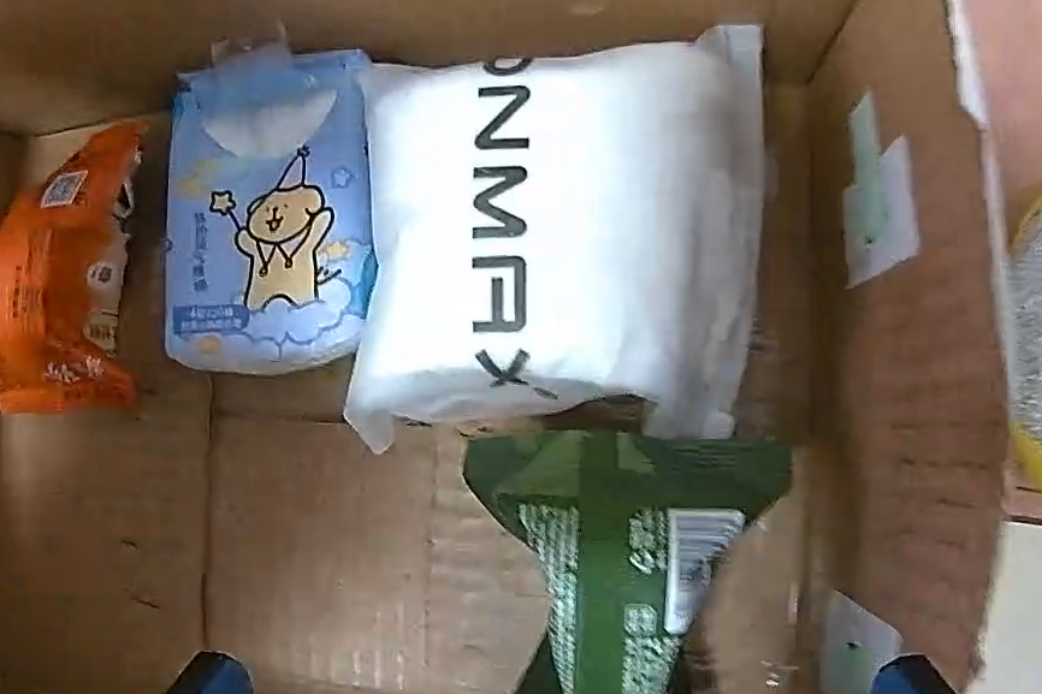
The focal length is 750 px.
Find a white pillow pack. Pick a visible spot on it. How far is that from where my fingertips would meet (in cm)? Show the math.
Where the fingertips would meet: at (555, 655), depth ≈ 12.9 cm
White pillow pack: at (566, 233), depth ≈ 18.4 cm
Forward = object depth − fingertip depth = 18.4 − 12.9 = 5.5 cm
Right of the fingertips ≈ 0.3 cm
Down from the fingertips ≈ -9.1 cm
Total distance = √(forward² + right² + down²) = √(5.5² + 0.3² + (-9.1)²) = 10.6 cm
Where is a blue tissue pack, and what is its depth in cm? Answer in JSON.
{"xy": [271, 209], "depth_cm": 22.3}
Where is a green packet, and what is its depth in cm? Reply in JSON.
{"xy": [614, 594], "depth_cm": 19.9}
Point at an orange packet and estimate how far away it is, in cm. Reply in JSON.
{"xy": [54, 276], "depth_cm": 21.4}
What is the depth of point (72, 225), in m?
0.215
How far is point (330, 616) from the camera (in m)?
0.270
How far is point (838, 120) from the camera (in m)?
0.197
